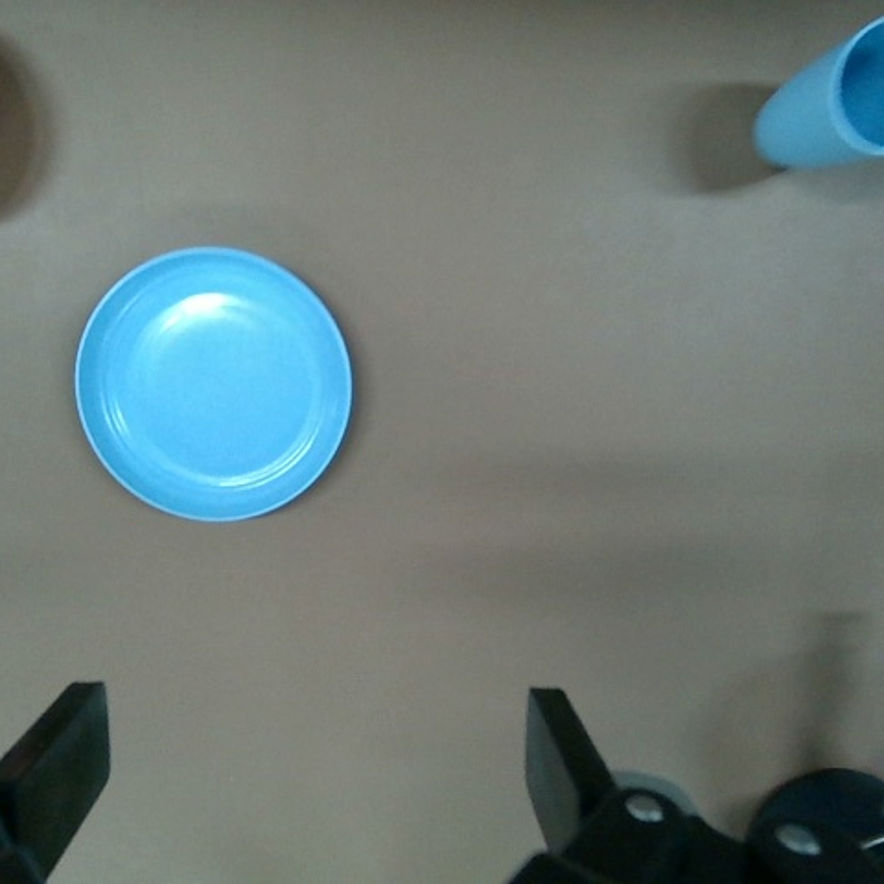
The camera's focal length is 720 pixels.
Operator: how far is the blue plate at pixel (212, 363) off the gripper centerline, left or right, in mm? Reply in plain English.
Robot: The lateral move that lines the hand up with the blue plate at pixel (212, 363) is 103 millimeters to the left.
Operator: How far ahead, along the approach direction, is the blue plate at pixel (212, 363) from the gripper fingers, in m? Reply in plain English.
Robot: Along the tool axis, the blue plate at pixel (212, 363) sits beyond the tool tip by 0.377 meters.
